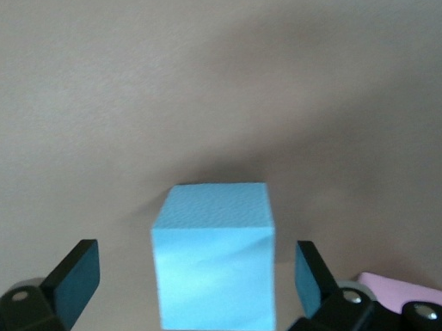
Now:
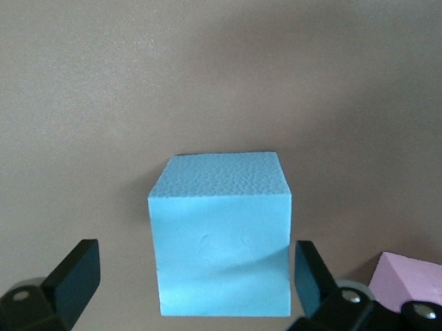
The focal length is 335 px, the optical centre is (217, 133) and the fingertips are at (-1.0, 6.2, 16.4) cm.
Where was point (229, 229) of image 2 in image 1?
[221, 256]
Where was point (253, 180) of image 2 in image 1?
[243, 211]
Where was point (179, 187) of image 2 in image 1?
[178, 219]
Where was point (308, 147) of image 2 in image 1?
[293, 178]
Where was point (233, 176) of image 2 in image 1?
[226, 208]
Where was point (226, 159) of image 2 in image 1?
[221, 190]
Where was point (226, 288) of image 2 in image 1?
[220, 307]
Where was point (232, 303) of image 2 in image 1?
[225, 320]
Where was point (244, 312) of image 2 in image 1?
[235, 327]
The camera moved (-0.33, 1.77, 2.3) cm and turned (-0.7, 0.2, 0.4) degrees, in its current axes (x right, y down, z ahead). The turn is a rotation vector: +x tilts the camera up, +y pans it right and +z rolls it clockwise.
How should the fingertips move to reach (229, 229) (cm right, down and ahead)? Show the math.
In image 1: (221, 256)
Lens distortion: small
Corrected for the turn = (221, 256) rotated by (0.7, -0.2, -0.4) degrees = (221, 251)
Disparity in y = 251 - 229 = 22 px
Pixels from centre = 251 - 133 = 118 px
Depth = (focal length · move down - pixels from centre · move ahead) / disparity = (335 · 1.77 - 118 · 2.3) / 22 = (592.95 - 271.4) / 22 = 321.55 / 22 = 14.6 cm
Right of the camera = (x - centre x) · depth / focal length = (229 - 217) · 14.6 / 335 = 0.5 cm
Down from the camera = (y - centre y) · depth / focal length = (229 - 133) · 14.6 / 335 = 4.2 cm
From the fingertips = (right, down, depth) - fingertips = (0.5, 4.2, 14.6) - (-1.0, 6.2, 16.4) = (1.5, -2.0, -1.8) cm
Between the fingers? no
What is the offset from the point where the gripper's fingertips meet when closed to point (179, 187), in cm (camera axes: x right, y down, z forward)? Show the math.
In image 1: (178, 219)
Lens distortion: small
Corrected for the turn = (178, 219) rotated by (0.7, -0.2, -0.4) degrees = (178, 215)
Disparity in y = 215 - 187 = 28 px
Pixels from centre = 215 - 133 = 82 px
Depth = (focal length · move down - pixels from centre · move ahead) / disparity = (335 · 1.77 - 82 · 2.3) / 28 = (592.95 - 188.6) / 28 = 404.35 / 28 = 14.4 cm
Right of the camera = (x - centre x) · depth / focal length = (179 - 217) · 14.4 / 335 = -1.6 cm
Down from the camera = (y - centre y) · depth / focal length = (187 - 133) · 14.4 / 335 = 2.3 cm
From the fingertips = (right, down, depth) - fingertips = (-1.6, 2.3, 14.4) - (-1.0, 6.2, 16.4) = (-0.6, -3.9, -2.0) cm
Between the fingers? no
